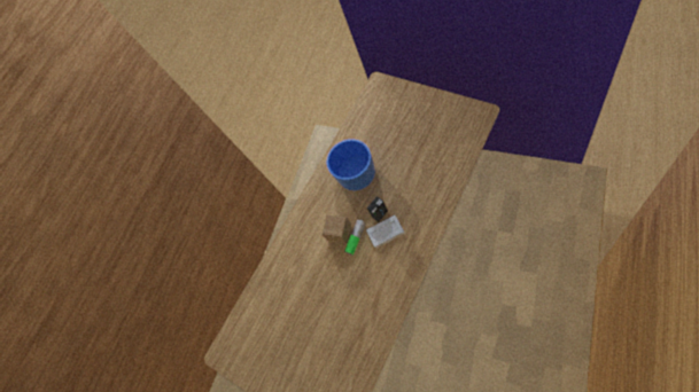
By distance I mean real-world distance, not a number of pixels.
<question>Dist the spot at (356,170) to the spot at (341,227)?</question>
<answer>14.0 cm.</answer>
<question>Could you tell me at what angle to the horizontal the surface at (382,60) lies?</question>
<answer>90 degrees.</answer>
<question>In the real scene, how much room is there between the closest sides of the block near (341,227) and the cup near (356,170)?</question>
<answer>6.6 cm.</answer>
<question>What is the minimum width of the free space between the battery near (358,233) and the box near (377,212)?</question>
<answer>1.7 cm.</answer>
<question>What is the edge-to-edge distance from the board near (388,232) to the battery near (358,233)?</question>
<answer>0.7 cm.</answer>
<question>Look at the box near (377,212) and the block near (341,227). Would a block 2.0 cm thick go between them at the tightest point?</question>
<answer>Yes.</answer>
